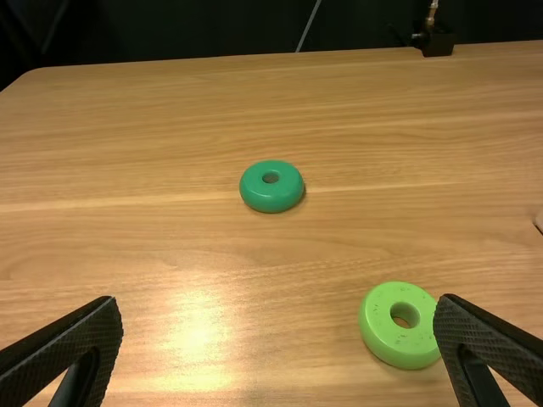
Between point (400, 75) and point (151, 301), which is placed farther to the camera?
point (400, 75)

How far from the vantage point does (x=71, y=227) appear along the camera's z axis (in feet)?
0.947

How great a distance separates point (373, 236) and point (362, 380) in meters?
0.113

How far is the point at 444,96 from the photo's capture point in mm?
434

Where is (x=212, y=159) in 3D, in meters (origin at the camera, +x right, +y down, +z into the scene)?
(-0.066, -0.045, 0.353)

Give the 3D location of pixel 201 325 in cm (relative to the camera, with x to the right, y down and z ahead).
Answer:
(-4.8, 8.2, 21.9)

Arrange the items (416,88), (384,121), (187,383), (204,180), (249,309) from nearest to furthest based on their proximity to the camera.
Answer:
(187,383), (249,309), (204,180), (384,121), (416,88)

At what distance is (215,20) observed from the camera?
569mm

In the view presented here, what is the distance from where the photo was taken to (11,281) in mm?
250

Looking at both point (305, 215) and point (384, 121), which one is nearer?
point (305, 215)

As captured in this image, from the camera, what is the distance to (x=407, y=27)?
599mm

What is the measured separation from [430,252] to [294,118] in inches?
9.03

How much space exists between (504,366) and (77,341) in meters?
0.082

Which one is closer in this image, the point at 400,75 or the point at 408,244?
the point at 408,244

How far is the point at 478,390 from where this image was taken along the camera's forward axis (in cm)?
6.6

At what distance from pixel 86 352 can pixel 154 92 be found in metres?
0.468

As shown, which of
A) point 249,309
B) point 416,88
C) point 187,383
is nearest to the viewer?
point 187,383

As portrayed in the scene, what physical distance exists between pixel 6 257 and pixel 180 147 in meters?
0.187

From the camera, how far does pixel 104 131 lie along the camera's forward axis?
40.4 centimetres

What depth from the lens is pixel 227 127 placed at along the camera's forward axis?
0.399 m

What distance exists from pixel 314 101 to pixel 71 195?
303 millimetres

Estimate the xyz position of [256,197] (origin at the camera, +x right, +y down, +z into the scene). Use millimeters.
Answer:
(-15, -3, 284)

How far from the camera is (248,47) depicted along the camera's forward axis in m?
0.600
